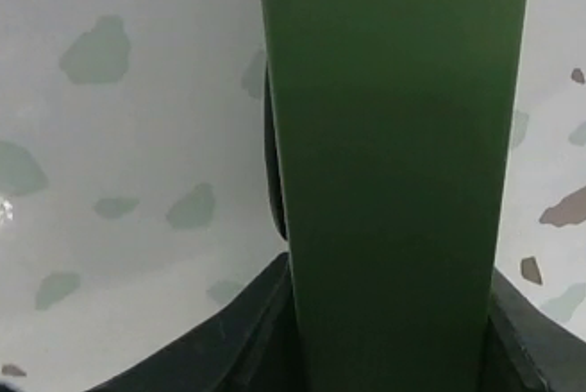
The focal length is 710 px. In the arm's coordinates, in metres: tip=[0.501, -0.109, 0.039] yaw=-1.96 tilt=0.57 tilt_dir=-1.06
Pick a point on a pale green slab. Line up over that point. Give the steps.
Pale green slab: at (396, 68)
Going straight down, the gripper lands at: (383, 271)
Gap right in the picture ≈ -0.015 m
Gap up in the picture ≈ 0.058 m
Picture right, in the arm's axes = (cos(yaw), sin(yaw)) = (cos(-1.96), sin(-1.96)) = (-0.379, -0.925)
Picture up, in the arm's axes = (-sin(yaw), cos(yaw)) = (0.925, -0.379)
Move = gap right × picture right + gap up × picture up = -0.015 × (-0.379, -0.925) + 0.058 × (0.925, -0.379) = (0.059, -0.008) m
Goal = tip + move = (0.501, -0.109) + (0.059, -0.008) = (0.560, -0.117) m
Length of the move = √(0.059² + (-0.008)²) = 0.060 m
Lined up already (within 0.02 m)? 0.060 ≥ 0.02, so no
